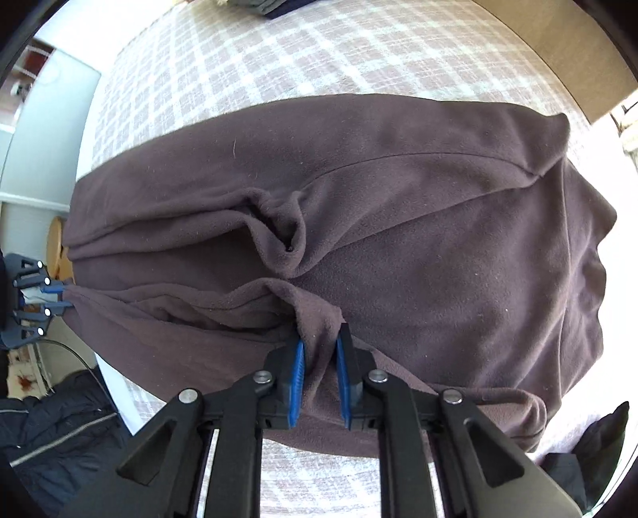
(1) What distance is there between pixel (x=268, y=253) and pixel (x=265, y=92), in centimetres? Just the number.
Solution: 18.5
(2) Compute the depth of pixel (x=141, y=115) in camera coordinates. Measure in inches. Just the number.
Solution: 9.6
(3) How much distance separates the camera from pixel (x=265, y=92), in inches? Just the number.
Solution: 7.9
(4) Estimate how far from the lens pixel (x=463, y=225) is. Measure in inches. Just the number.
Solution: 5.0
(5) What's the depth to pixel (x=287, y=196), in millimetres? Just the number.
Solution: 138
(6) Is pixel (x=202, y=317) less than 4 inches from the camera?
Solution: No.
